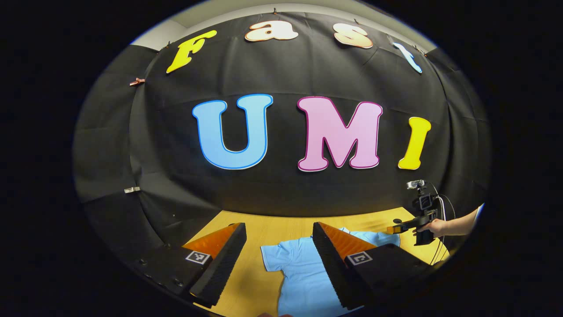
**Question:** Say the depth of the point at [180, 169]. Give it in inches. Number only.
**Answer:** 23.7

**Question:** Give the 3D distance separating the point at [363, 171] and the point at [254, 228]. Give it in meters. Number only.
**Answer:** 0.580

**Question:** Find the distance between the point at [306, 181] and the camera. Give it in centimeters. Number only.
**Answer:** 58.0

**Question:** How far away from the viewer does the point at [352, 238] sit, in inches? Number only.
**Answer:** 3.8

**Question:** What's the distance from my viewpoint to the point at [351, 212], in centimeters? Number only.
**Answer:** 65.9

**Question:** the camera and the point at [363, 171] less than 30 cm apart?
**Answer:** No.

